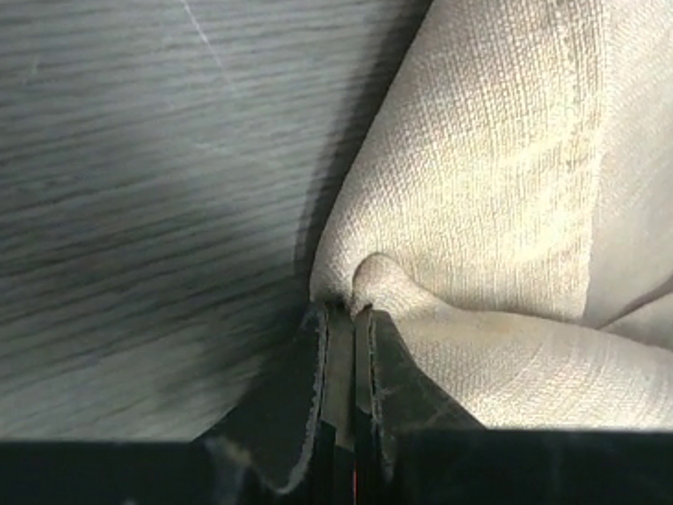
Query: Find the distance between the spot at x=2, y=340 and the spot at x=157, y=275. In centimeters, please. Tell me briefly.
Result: The distance of the spot at x=2, y=340 from the spot at x=157, y=275 is about 2.6 centimeters.
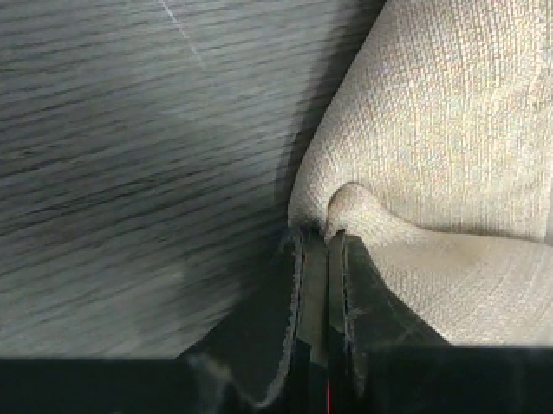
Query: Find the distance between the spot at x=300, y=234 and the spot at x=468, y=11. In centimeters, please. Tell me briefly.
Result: The distance of the spot at x=300, y=234 from the spot at x=468, y=11 is about 5.7 centimeters.
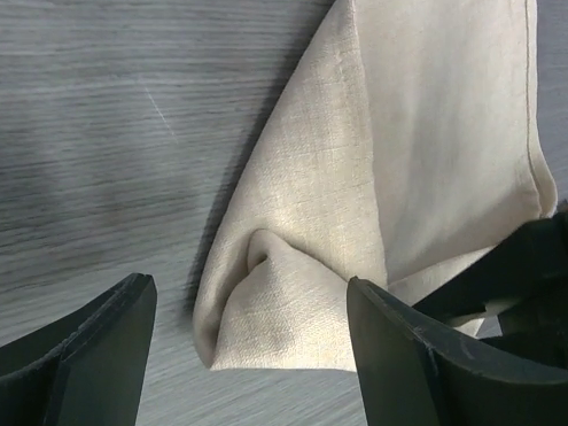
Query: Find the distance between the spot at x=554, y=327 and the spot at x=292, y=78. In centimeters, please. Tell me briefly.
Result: The distance of the spot at x=554, y=327 from the spot at x=292, y=78 is about 13.3 centimeters.
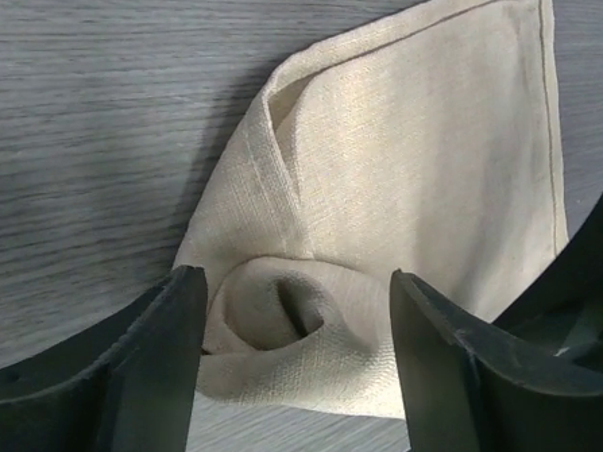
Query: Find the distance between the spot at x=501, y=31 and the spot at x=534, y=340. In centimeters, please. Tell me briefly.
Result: The distance of the spot at x=501, y=31 from the spot at x=534, y=340 is about 13.7 centimeters.
